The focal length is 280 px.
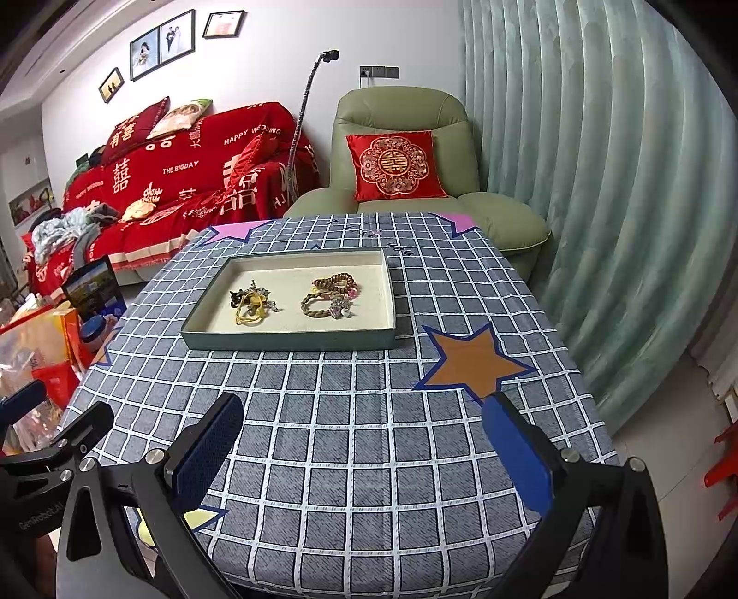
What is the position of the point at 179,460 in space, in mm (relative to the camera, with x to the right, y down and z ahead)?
(-53, 42, 62)

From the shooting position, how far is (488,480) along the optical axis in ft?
0.701

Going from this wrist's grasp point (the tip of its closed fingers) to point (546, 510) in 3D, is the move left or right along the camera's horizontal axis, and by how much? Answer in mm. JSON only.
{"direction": "right", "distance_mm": 50}

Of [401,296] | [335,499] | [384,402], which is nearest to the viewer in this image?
[335,499]

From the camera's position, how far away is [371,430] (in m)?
0.266

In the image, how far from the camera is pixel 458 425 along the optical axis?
0.864ft

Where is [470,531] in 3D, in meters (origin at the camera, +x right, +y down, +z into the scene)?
(0.094, 0.186, 0.178)

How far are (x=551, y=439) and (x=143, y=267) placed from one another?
1765 mm

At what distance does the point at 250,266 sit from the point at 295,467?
385 mm

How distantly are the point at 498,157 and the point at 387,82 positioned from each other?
933mm

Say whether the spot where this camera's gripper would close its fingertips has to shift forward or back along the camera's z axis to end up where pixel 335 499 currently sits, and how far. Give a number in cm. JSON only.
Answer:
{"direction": "forward", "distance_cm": 8.1}

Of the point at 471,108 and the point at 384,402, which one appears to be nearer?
the point at 384,402

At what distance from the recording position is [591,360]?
2.234ft

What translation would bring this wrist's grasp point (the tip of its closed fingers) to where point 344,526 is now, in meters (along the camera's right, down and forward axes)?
(-0.015, 0.142, 0.061)

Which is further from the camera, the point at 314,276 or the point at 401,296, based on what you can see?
the point at 314,276

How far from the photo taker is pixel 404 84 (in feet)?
4.618

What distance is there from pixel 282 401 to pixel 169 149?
2034mm

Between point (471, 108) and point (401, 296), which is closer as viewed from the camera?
point (401, 296)

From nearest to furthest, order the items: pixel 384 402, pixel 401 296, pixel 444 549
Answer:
pixel 444 549 < pixel 384 402 < pixel 401 296

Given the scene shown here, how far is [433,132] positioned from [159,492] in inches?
61.62

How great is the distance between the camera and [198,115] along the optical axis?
133.0cm

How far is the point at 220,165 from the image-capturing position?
1.444 meters

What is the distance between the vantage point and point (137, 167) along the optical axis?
4.518 ft

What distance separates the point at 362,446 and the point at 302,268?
1.134 ft

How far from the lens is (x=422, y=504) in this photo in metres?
0.204

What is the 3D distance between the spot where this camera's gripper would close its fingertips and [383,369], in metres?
0.198

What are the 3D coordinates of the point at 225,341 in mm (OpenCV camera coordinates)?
(-176, 35, 338)
